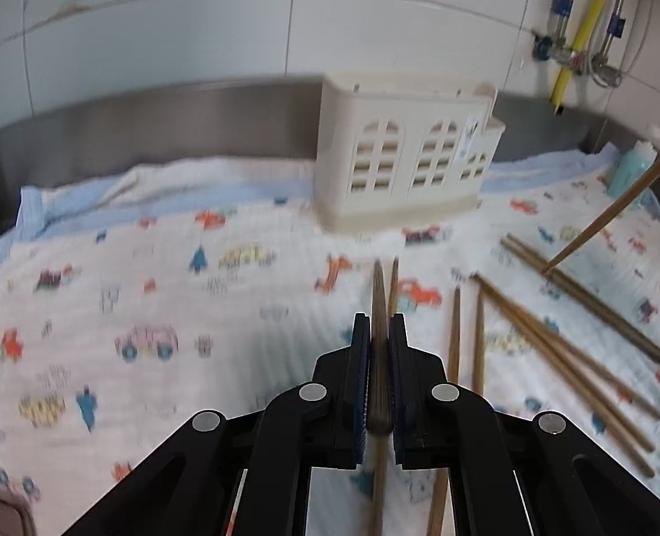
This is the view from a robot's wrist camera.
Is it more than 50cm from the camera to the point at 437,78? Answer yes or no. No
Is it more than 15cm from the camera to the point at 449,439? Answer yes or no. No
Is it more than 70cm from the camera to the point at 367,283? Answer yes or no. No
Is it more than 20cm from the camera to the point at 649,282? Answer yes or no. Yes
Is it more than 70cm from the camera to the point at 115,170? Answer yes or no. No
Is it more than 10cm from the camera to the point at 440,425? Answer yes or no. No
